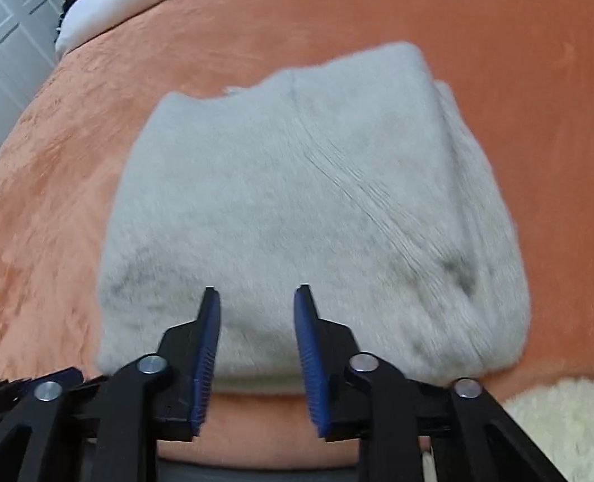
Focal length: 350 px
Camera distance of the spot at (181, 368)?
around 3 inches

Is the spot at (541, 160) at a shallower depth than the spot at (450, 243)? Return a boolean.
false

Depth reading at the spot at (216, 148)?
around 9 inches

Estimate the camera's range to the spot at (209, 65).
around 17 inches

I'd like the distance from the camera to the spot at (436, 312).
around 6 inches

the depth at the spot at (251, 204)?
around 8 inches

